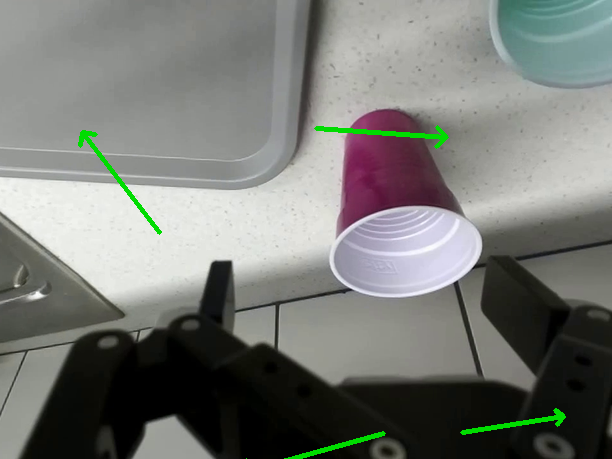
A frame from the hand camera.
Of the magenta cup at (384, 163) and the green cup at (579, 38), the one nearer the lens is the green cup.
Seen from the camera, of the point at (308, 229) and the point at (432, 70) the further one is the point at (308, 229).
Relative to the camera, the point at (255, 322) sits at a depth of 558 mm.
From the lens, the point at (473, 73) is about 333 mm away.
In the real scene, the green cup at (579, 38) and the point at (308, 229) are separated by 281 mm, point to point.
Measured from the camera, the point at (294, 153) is 384 mm away.
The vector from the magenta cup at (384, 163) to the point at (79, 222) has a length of 316 mm.
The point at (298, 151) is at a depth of 383 mm.
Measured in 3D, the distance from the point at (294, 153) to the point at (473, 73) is 144 mm.
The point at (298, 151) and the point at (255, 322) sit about 254 mm from each other.
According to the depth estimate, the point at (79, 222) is 448 mm from the camera.
